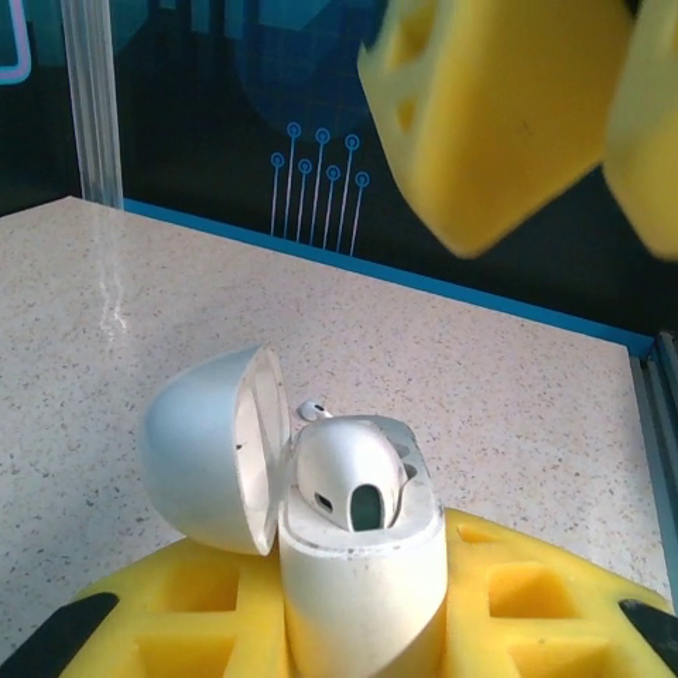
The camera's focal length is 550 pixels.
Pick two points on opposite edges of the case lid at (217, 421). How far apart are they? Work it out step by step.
Actual span ~ 2.4 cm
Opposite edges: (201, 541), (227, 354)
Apparent span = sqrt((227 - 201)**2 + (541 - 354)**2) = 189 px
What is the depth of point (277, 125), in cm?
64.8
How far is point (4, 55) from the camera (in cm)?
59.0
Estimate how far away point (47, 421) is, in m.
0.358
